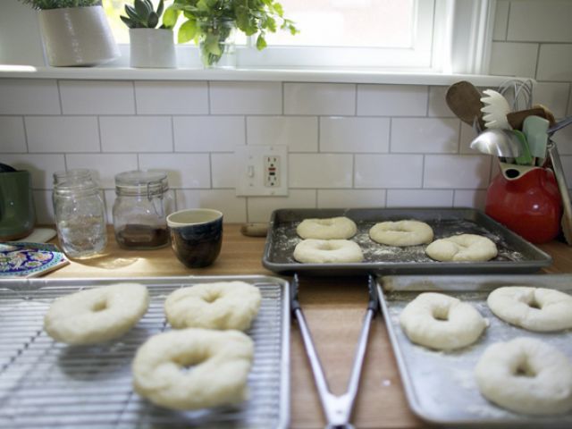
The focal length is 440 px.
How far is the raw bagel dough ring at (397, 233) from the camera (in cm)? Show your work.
Edges: (369, 235), (433, 231)
Real size ≈ 14.2 cm
Apparent size = √((433 − 369)² + (235 − 231)²) = 64 px
Distance from the camera = focal length × real size ÷ apparent size = 440 × 14.2 ÷ 64 = 97.6 cm
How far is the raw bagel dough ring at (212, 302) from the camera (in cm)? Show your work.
Edges: (164, 302), (260, 306)
Real size ≈ 14.0 cm
Apparent size = √((260 − 164)² + (306 − 302)²) = 96 px
Distance from the camera = focal length × real size ÷ apparent size = 440 × 14.0 ÷ 96 = 64.2 cm
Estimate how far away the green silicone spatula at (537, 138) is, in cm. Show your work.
Edges: (537, 116), (533, 157)
Real size ≈ 8.4 cm
Apparent size = √((537 − 533)² + (157 − 116)²) = 41 px
Distance from the camera = focal length × real size ÷ apparent size = 440 × 8.4 ÷ 41 = 90.1 cm
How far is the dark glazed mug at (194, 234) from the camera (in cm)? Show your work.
Edges: (195, 208), (195, 268)
Real size ≈ 11.4 cm
Apparent size = 268 − 208 = 60 px
Distance from the camera = focal length × real size ÷ apparent size = 440 × 11.4 ÷ 60 = 83.6 cm
